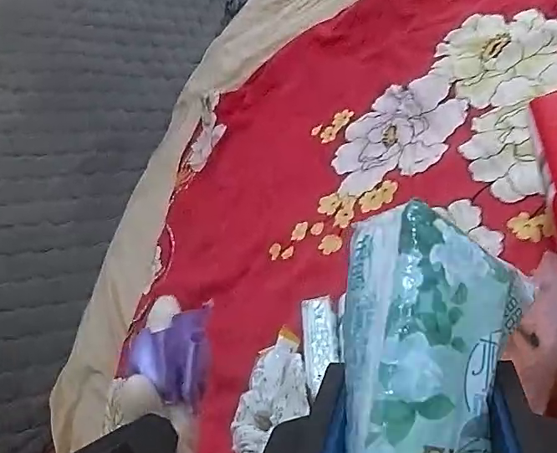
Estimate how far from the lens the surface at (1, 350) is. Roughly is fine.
About 71 centimeters.
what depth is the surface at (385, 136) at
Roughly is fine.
About 52 centimeters.
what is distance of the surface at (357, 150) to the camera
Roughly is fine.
About 54 centimeters.
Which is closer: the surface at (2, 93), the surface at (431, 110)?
The surface at (431, 110).
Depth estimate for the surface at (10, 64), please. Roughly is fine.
About 92 centimeters.
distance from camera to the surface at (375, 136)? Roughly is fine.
About 53 centimeters.
